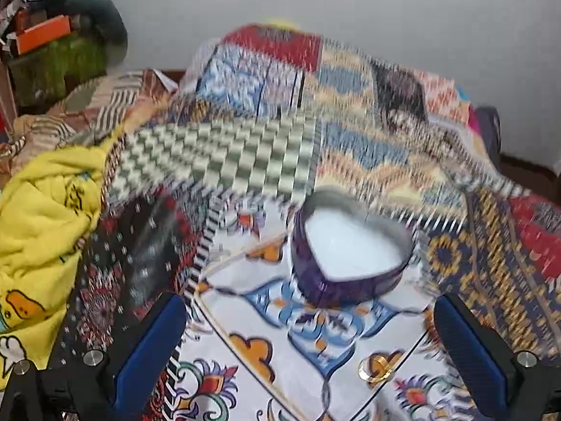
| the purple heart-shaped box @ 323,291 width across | 9.3 centimeters. |
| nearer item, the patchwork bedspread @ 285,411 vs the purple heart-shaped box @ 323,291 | The patchwork bedspread. |
